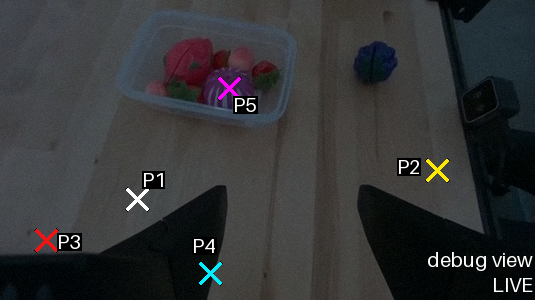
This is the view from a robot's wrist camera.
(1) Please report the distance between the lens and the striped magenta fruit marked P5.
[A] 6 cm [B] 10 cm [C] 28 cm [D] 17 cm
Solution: C
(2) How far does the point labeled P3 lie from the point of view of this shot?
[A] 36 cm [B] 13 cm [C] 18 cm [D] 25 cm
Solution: D
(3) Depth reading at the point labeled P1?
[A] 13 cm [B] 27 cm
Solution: B
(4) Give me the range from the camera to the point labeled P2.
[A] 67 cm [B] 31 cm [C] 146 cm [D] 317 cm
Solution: B
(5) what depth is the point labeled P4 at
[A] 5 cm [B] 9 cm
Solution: B
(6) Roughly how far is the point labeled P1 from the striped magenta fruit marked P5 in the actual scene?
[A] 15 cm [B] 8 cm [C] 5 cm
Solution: A
